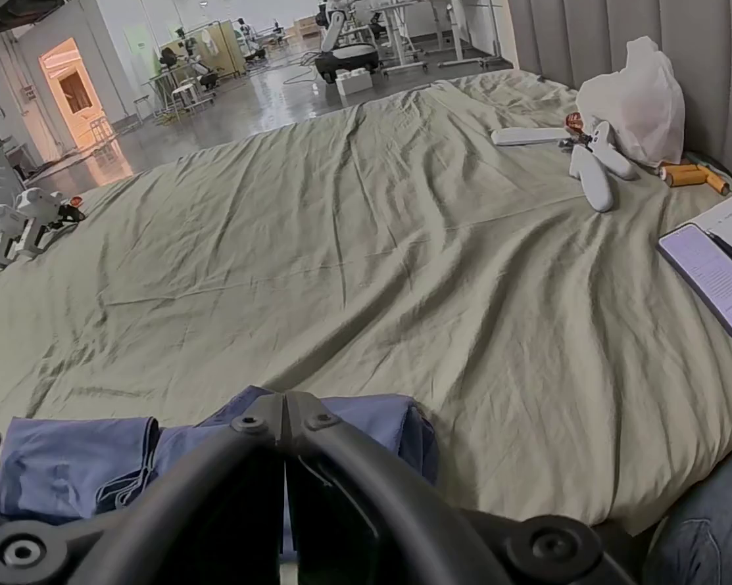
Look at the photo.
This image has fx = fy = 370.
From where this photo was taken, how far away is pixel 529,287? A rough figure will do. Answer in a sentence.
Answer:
From the viewpoint of this photo, pixel 529,287 is 0.4 metres away.
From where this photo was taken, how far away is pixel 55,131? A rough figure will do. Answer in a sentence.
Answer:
From the viewpoint of this photo, pixel 55,131 is 5.1 metres away.
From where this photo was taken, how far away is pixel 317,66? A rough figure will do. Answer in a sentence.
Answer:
From the viewpoint of this photo, pixel 317,66 is 3.6 metres away.
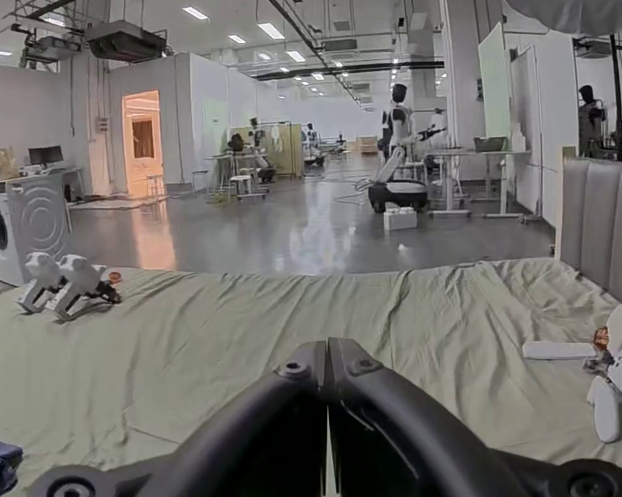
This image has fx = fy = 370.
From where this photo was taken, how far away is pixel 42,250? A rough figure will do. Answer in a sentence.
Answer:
From the viewpoint of this photo, pixel 42,250 is 2.4 metres away.
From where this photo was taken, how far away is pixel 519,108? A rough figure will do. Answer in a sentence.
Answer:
From the viewpoint of this photo, pixel 519,108 is 3.4 metres away.
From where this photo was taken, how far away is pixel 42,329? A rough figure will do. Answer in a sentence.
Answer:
From the viewpoint of this photo, pixel 42,329 is 0.9 metres away.
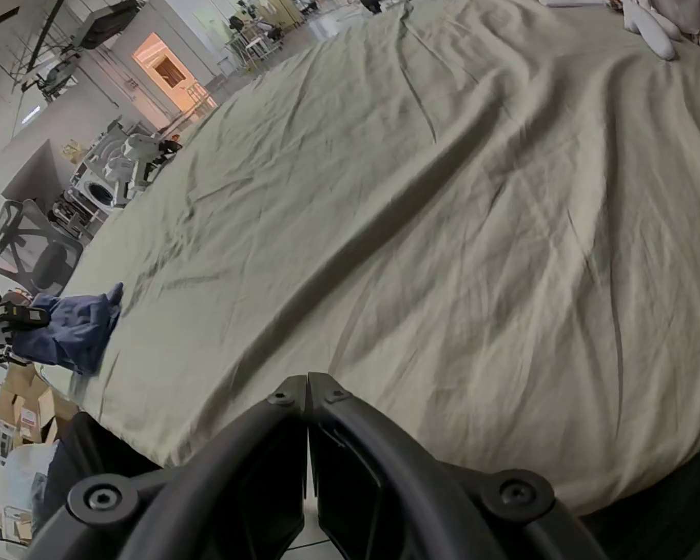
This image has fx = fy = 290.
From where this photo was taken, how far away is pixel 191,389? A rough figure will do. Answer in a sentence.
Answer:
From the viewpoint of this photo, pixel 191,389 is 0.2 metres away.
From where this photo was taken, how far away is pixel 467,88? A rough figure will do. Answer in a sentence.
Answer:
From the viewpoint of this photo, pixel 467,88 is 0.3 metres away.
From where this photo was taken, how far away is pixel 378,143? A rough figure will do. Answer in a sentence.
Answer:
From the viewpoint of this photo, pixel 378,143 is 0.3 metres away.
